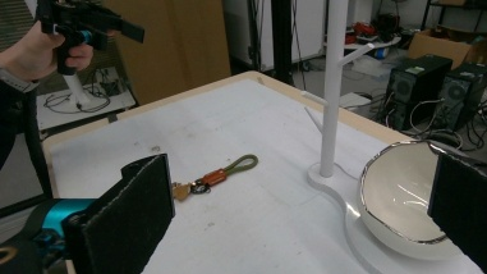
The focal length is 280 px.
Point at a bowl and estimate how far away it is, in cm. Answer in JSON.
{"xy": [398, 176], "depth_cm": 34.9}
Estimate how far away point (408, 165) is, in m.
0.341
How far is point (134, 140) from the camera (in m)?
0.571
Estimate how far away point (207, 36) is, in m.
1.983
